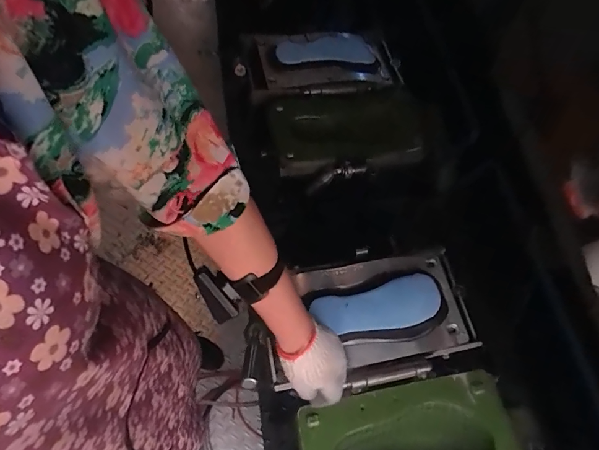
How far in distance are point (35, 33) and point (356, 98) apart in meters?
0.74

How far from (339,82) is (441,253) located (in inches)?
17.29

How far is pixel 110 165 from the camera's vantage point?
0.810 feet

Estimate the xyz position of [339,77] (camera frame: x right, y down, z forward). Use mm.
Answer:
(91, -336, 845)

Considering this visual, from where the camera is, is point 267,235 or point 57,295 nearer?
point 57,295

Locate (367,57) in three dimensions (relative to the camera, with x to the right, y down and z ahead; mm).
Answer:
(164, -400, 887)

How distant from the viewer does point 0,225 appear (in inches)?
6.65

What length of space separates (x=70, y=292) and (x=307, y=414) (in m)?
0.45

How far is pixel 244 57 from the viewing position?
852 millimetres

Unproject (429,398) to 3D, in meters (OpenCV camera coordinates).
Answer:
(0.213, 0.286, 0.608)

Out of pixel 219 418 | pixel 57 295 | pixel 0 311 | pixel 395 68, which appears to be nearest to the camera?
pixel 0 311

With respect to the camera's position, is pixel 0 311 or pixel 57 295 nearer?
pixel 0 311

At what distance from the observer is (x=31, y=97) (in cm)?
17.6

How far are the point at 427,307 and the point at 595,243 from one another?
33.5cm

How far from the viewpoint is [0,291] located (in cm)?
17.4

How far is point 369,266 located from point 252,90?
0.47 metres

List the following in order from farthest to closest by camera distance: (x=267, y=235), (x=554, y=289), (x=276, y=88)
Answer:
(x=276, y=88), (x=554, y=289), (x=267, y=235)

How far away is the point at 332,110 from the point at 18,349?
750mm

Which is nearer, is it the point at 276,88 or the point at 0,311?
the point at 0,311

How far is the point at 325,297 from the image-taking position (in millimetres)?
612

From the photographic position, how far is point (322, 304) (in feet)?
1.98

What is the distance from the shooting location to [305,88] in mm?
825

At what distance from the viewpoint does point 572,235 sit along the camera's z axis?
695mm
